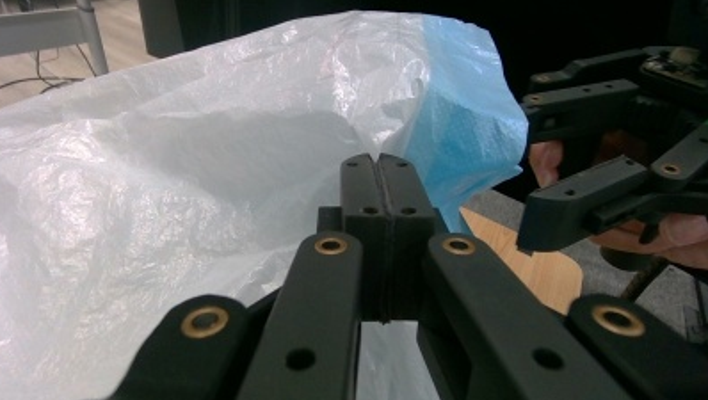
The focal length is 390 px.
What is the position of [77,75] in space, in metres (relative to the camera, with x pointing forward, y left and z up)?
(1.903, 1.394, 0.628)

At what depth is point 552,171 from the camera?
195 millimetres

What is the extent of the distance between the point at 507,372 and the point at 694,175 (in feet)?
0.404

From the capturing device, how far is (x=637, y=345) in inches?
2.13

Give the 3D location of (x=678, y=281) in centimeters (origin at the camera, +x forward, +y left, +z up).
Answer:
(145.6, -122.2, -30.8)

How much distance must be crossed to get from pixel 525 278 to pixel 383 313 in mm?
433

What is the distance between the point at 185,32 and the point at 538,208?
73.71 inches

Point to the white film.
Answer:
(177, 180)

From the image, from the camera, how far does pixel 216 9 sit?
159.0cm

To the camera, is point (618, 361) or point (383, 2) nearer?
point (618, 361)

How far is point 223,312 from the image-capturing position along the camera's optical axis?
0.200 ft

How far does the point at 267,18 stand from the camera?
4.940 feet

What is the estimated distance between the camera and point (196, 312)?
6.0cm

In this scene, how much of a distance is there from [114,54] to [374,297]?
268.2 centimetres

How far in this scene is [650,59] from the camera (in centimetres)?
16.6

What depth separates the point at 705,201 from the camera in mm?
129

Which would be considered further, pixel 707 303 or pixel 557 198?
pixel 707 303

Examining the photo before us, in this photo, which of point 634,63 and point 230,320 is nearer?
point 230,320
